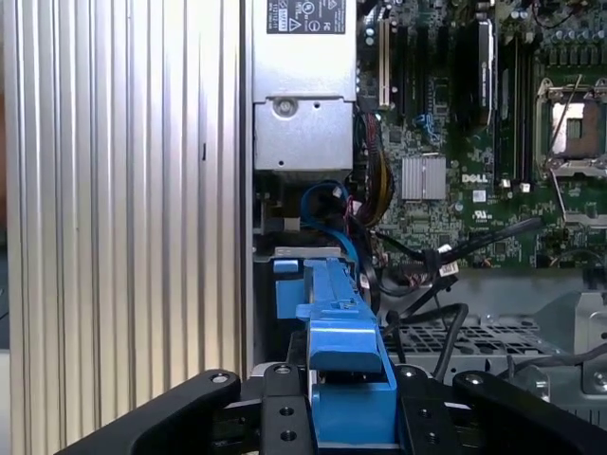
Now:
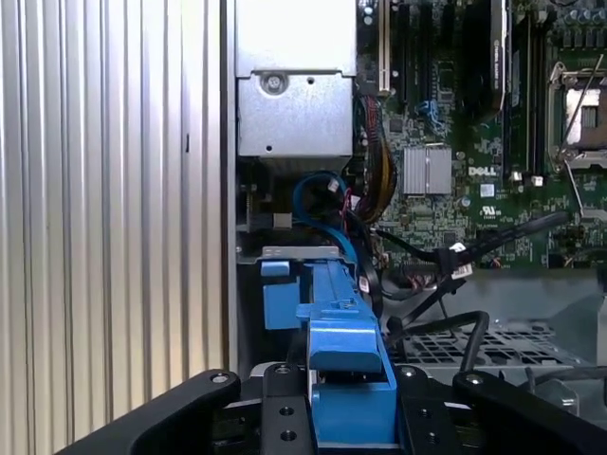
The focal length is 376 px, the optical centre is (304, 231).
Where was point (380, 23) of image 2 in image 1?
[380, 44]
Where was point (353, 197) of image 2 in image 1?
[355, 203]
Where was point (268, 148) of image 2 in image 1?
[281, 163]
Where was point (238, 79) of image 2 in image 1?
[255, 104]
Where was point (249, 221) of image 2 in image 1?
[263, 225]
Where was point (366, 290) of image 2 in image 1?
[367, 286]
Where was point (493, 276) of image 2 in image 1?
[485, 275]
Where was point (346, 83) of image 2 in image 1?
[347, 107]
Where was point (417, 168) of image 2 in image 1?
[414, 175]
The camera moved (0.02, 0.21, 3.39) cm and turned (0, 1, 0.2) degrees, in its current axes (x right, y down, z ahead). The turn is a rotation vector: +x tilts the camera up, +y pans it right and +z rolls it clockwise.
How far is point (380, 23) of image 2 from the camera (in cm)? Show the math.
Same point in image 1: (380, 44)
Lens distortion: small
Corrected for the turn = (380, 44) rotated by (0, -1, -0.2) degrees = (373, 44)
Shift in y = 44 - 23 = 21 px
Pixels from centre = 44 - 231 = -187 px
Depth = (focal length · move down - pixels from centre · move ahead) / shift = (376 · 0.21 - (-187) · 3.39) / 21 = (78.96 - (-633.93)) / 21 = 712.89 / 21 = 33.9 cm
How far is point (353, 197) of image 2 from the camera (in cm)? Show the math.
Same point in image 1: (355, 203)
Lens distortion: small
Corrected for the turn = (355, 203) rotated by (0, -1, -0.2) degrees = (348, 203)
Shift in y = 203 - 197 = 6 px, too small to triangulate
Depth by eye ≈ 31.1 cm
